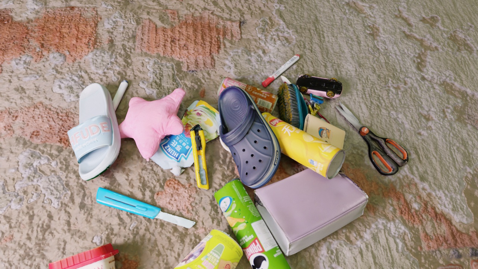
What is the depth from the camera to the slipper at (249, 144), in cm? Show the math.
Edges: (224, 88), (269, 180)
Real size parallel to the image plane ≈ 22.6 cm
Size in the image = √((269 - 224)² + (180 - 88)²) = 102 px
Focal length ≈ 340 px
Depth = focal length · real size / size in the image = 340 · 22.6 / 102 = 75.3 cm
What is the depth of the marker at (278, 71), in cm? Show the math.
Edges: (262, 85), (299, 55)
Real size parallel to the image plane ≈ 13.1 cm
Size in the image = √((299 - 262)² + (85 - 55)²) = 48 px
Depth = focal length · real size / size in the image = 340 · 13.1 / 48 = 92.8 cm
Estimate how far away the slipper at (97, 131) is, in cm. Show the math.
Edges: (83, 90), (104, 171)
Real size parallel to the image plane ≈ 18.8 cm
Size in the image = √((104 - 83)² + (171 - 90)²) = 84 px
Depth = focal length · real size / size in the image = 340 · 18.8 / 84 = 76.1 cm
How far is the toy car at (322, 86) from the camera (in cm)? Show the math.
Edges: (296, 83), (342, 89)
Real size parallel to the image plane ≈ 12.4 cm
Size in the image = √((342 - 296)² + (89 - 83)²) = 46 px
Depth = focal length · real size / size in the image = 340 · 12.4 / 46 = 91.7 cm
